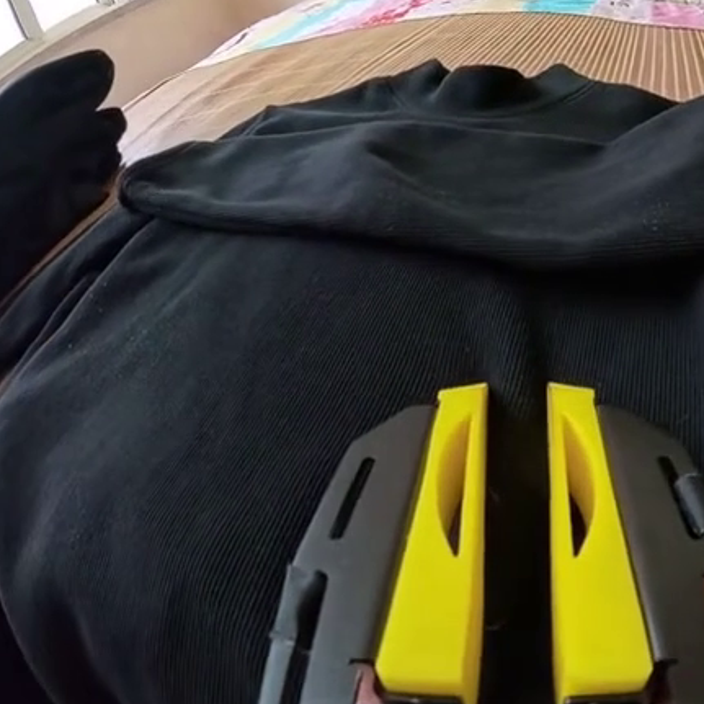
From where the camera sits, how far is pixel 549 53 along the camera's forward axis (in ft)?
1.56

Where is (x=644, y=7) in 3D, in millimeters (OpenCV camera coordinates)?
(494, -714, 649)

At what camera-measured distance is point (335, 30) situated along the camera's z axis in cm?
88.3

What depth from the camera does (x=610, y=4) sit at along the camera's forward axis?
683 mm

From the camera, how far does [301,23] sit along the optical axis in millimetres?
1103

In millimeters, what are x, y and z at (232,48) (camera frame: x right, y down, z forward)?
(-383, -821, 1156)

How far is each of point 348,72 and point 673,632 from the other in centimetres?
69.3

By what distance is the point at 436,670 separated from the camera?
0.06 meters

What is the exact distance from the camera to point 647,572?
5.9cm

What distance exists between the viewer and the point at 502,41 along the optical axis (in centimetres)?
54.3

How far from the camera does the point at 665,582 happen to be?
56mm

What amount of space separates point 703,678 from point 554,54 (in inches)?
24.45

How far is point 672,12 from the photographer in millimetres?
606

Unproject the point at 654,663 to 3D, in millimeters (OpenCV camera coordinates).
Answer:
(41, 45, 46)
